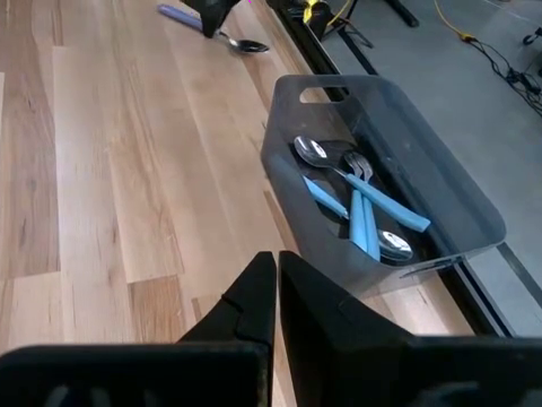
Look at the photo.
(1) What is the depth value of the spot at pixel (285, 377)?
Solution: roughly 26.2 centimeters
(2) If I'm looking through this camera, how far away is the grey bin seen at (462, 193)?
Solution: roughly 32.9 centimeters
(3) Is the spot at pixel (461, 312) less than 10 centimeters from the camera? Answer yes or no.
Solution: no
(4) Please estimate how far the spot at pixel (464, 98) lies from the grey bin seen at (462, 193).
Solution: roughly 244.0 centimeters
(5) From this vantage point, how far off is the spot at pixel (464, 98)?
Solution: roughly 242.4 centimeters
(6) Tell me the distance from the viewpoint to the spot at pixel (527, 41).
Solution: roughly 322.8 centimeters
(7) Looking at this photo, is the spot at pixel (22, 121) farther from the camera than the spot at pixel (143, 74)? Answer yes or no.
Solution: no
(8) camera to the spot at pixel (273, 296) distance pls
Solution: roughly 7.6 centimeters
